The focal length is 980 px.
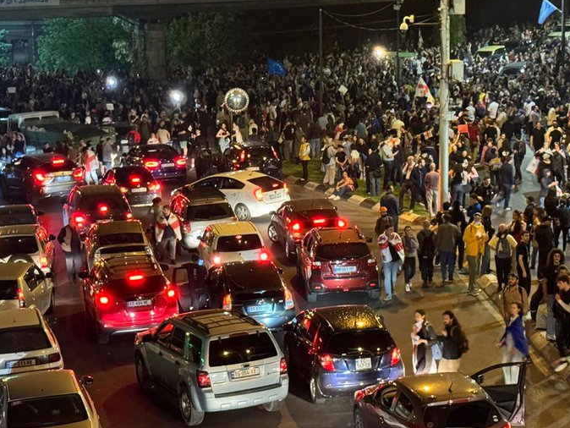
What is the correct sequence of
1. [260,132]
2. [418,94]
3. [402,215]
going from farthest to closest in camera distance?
[260,132] > [418,94] > [402,215]

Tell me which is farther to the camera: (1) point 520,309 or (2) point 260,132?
(2) point 260,132

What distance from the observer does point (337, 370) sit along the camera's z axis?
47.2 feet

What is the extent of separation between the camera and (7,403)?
12092 mm

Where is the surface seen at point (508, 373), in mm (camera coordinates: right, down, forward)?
(3233, 2302, 14204)

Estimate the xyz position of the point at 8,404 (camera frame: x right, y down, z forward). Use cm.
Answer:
(-339, 233, 1206)

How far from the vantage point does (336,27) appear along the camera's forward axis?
2930 inches

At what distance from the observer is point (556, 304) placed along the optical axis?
51.9 feet

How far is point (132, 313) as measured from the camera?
17348 mm

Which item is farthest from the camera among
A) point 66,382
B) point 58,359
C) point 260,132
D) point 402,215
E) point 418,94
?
point 260,132

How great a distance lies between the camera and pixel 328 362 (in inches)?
566

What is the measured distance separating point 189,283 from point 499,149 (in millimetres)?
12195

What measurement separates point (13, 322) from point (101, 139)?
848 inches

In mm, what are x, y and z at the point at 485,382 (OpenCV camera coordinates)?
(3147, 2652, 15465)

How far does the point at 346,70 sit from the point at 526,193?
26.2 meters

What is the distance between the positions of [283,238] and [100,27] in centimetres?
5243

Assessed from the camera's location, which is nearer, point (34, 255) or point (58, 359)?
point (58, 359)

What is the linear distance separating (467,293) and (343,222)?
371cm

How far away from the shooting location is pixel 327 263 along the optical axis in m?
19.5

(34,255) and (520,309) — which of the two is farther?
(34,255)

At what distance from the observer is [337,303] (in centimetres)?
2015

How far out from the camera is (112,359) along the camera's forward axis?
17.1 m

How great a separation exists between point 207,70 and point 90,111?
2073cm
